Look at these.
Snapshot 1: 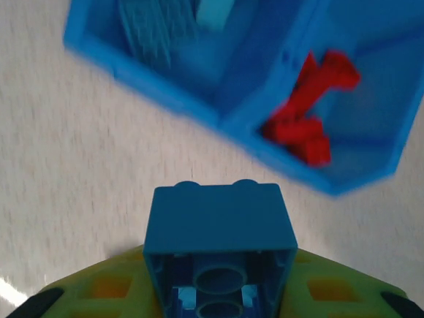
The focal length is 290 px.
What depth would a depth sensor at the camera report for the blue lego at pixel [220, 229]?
Around 6.2 centimeters
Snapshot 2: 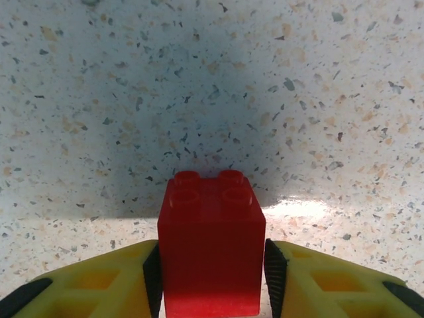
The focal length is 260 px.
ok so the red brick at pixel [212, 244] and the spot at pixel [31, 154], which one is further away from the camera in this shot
The spot at pixel [31, 154]
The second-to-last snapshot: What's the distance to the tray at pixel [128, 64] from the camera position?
Around 22.8 centimeters
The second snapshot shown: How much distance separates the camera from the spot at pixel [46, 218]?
Around 10.5 centimeters
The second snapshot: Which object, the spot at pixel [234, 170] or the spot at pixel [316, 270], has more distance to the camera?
The spot at pixel [234, 170]
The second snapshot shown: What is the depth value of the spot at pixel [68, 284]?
Around 6.0 centimeters
